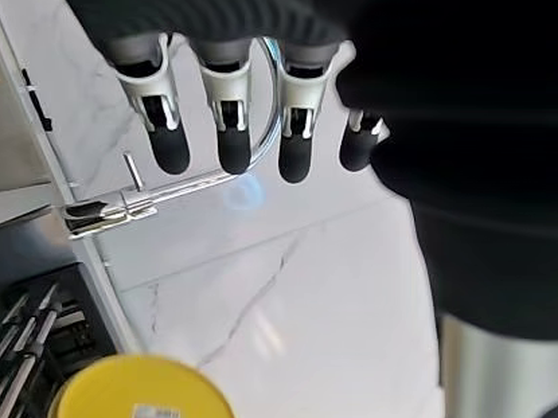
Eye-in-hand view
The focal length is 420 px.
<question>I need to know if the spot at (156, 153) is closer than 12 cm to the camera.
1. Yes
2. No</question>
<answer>2. No</answer>
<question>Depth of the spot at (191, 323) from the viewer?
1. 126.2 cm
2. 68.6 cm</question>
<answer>2. 68.6 cm</answer>
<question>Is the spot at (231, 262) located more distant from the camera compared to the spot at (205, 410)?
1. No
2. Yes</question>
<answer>2. Yes</answer>
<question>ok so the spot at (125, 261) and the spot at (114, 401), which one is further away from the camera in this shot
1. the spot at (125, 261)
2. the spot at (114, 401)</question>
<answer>1. the spot at (125, 261)</answer>
